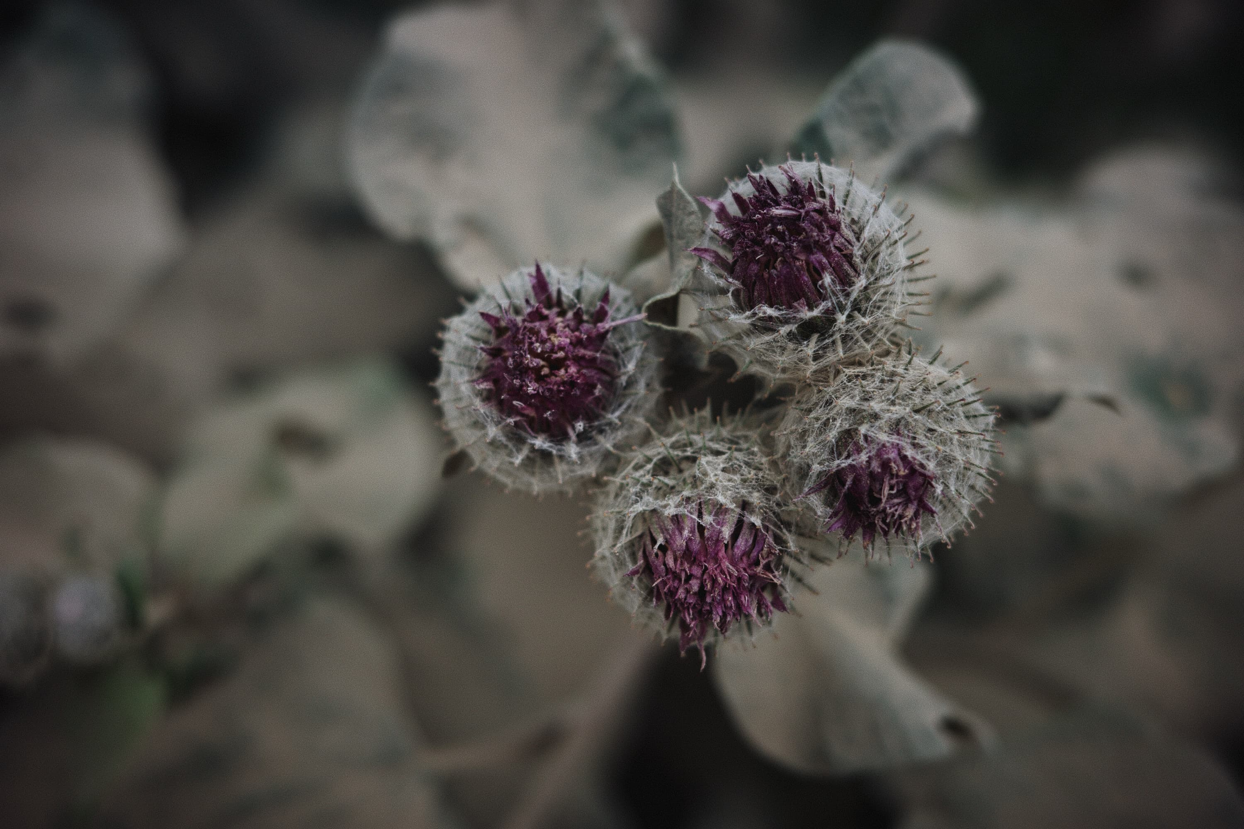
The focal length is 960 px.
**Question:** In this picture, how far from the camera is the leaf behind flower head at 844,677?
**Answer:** 4.8 inches

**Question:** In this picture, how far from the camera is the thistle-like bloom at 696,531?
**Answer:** 3.5 inches

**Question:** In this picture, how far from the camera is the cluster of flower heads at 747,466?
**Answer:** 3.7 inches

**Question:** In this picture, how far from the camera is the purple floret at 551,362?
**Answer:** 3.6 inches

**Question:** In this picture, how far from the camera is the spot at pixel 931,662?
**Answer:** 7.1 inches

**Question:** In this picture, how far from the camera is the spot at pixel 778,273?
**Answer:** 3.5 inches

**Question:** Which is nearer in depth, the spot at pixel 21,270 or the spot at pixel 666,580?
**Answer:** The spot at pixel 666,580

